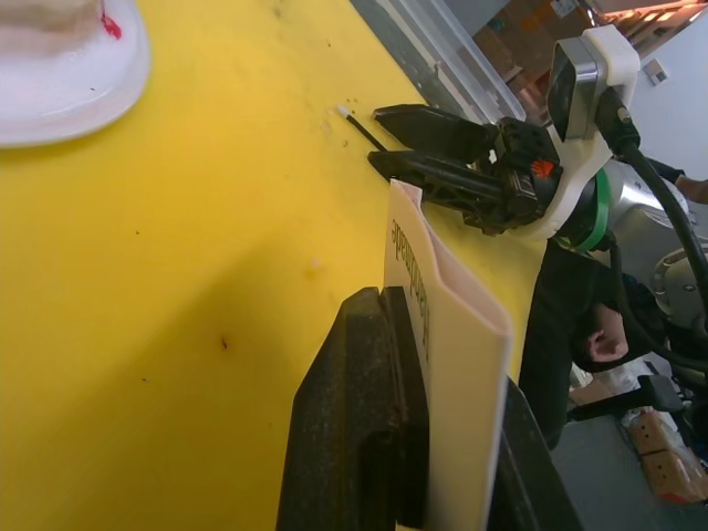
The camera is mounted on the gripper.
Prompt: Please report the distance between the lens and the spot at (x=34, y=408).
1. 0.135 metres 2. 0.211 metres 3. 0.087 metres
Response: 3

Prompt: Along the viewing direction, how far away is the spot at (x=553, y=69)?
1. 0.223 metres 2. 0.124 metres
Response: 1

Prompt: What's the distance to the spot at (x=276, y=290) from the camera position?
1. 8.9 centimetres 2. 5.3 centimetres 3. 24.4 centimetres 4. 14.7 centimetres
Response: 4

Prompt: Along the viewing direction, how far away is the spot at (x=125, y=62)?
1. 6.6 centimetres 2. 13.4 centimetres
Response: 2

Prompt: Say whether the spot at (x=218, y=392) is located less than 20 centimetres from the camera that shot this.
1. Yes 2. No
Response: 1

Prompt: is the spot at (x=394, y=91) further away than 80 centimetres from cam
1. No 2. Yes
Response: 1

